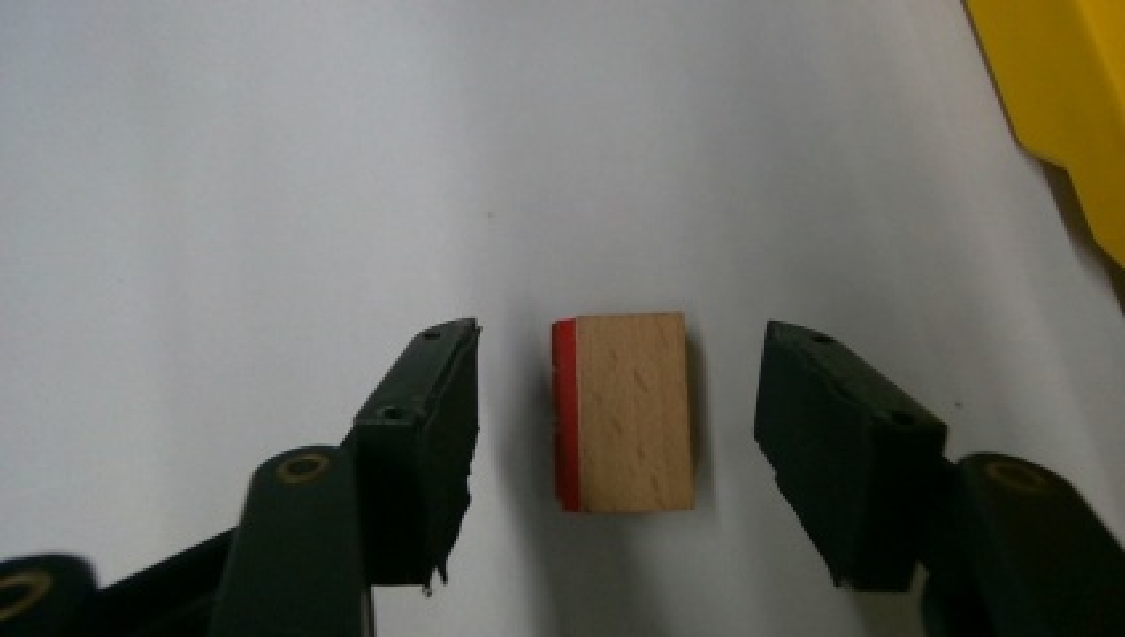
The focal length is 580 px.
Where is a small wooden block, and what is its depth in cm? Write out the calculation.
Location: (624, 412)
Opposite edges: (617, 314), (626, 513)
Span in the image = √((626 - 617)² + (513 - 314)²) = 199 px
Physical span ≈ 3.6 cm
Depth = focal length × physical span / span in the image = 580 × 3.6 / 199 = 10.5 cm
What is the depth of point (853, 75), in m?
0.130
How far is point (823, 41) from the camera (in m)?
0.132
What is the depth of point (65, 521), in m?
0.121
